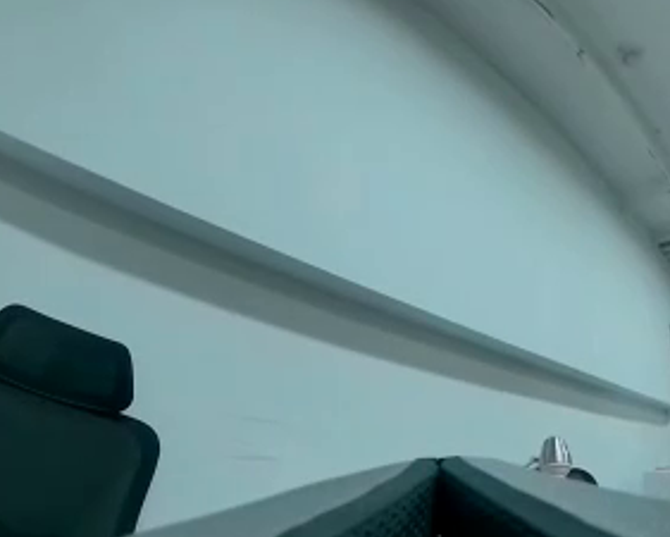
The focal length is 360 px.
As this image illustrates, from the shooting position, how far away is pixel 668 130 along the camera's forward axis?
6.340 ft

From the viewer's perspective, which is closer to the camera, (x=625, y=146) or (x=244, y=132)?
(x=244, y=132)

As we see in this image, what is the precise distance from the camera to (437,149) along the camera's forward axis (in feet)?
4.720

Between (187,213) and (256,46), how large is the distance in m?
0.673

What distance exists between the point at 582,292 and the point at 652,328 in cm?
120.6

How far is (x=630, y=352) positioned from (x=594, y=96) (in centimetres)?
176.0

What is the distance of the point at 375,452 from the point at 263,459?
0.363 metres

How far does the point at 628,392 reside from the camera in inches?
68.18

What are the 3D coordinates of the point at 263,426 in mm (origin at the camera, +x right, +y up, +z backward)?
(-214, -437, -983)

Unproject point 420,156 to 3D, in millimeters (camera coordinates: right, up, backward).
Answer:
(329, 454, -1380)

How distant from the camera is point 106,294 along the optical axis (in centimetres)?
91.9

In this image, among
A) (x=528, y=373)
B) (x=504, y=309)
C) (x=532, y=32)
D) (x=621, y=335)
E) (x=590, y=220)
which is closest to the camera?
(x=504, y=309)

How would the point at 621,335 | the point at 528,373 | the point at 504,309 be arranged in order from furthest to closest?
the point at 621,335 > the point at 528,373 > the point at 504,309

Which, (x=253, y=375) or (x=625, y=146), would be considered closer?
(x=253, y=375)

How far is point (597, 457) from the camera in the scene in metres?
1.576

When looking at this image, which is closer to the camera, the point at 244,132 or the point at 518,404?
the point at 244,132

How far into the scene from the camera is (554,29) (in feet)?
5.202

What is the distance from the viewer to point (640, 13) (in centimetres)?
140.5

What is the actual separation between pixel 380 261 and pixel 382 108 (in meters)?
0.647

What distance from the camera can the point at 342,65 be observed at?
4.369ft

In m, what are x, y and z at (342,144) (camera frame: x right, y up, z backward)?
(0.014, 0.426, -1.220)

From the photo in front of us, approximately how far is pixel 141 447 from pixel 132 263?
18.45 inches

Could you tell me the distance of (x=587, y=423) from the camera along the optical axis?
161.2 cm
